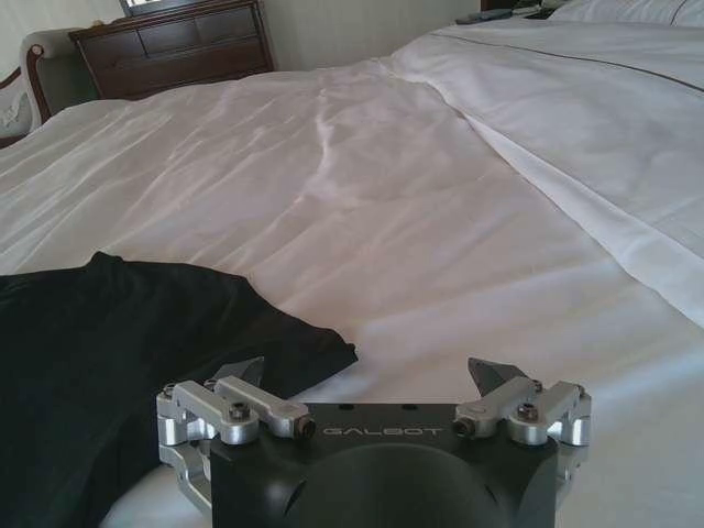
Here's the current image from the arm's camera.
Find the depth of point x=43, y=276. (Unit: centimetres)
About 43.5cm.
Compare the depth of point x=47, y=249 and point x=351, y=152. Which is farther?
Point x=351, y=152.
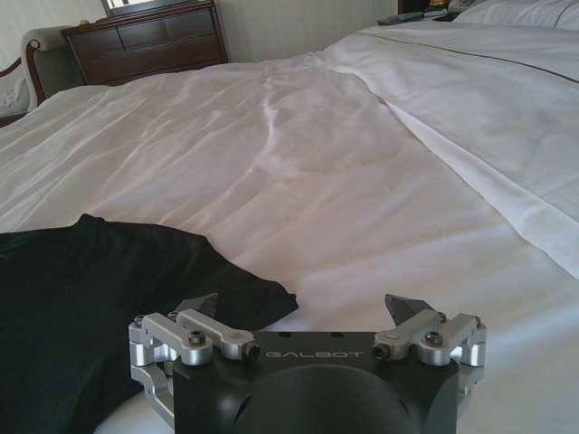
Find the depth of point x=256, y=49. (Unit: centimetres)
About 311.5cm.
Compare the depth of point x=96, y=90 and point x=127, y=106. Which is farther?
Point x=96, y=90.
